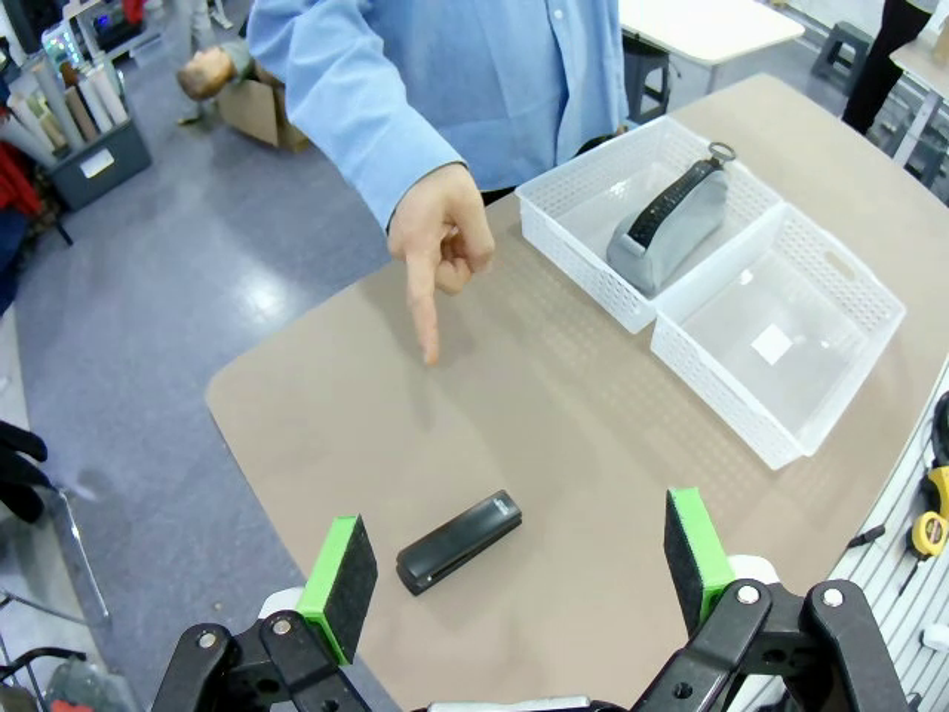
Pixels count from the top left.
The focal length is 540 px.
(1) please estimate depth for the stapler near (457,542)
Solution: ~43 cm
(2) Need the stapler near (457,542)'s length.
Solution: ~12 cm
